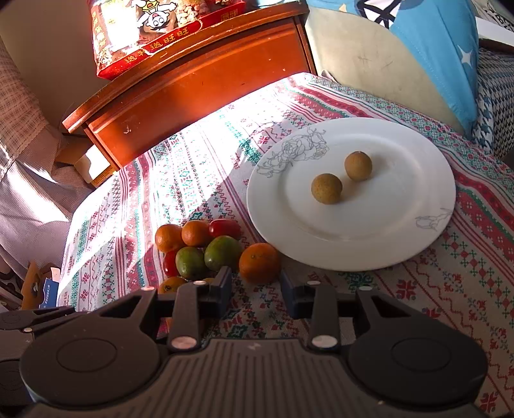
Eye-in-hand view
- How far into the scene is the white plate, counting from the camera (centimetres)? Just the number.
= 14.4
- I'm curious how wide the mandarin is. Measure in centimetres. Just the number.
= 3.2
- Based on this photo, what's the distance between the mandarin near (259, 263) and the white plate near (418, 231) (centimetres)? Just the number.
= 12.0
- How far into the scene is the mandarin, counting from the camera (centimetres)? Just the number.
= 16.9
